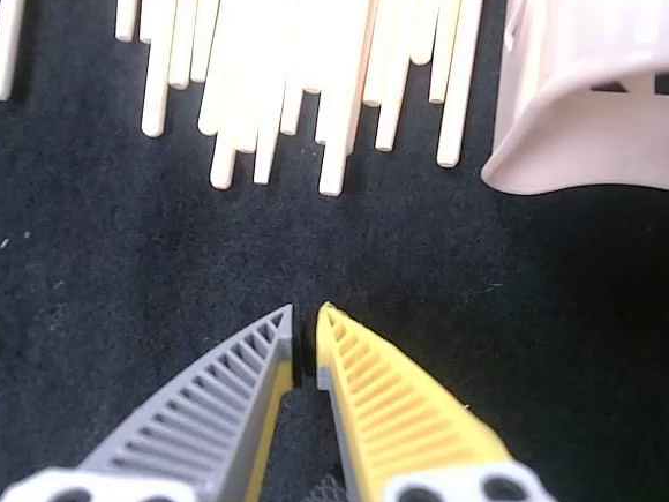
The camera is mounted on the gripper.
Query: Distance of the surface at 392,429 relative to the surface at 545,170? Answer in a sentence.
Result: The direct distance between the surface at 545,170 and the surface at 392,429 works out to 0.078 m.
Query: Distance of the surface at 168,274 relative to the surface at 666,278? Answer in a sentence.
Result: The direct distance between the surface at 666,278 and the surface at 168,274 works out to 0.127 m.
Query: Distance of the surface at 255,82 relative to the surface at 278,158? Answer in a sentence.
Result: The direct distance between the surface at 278,158 and the surface at 255,82 works out to 0.022 m.
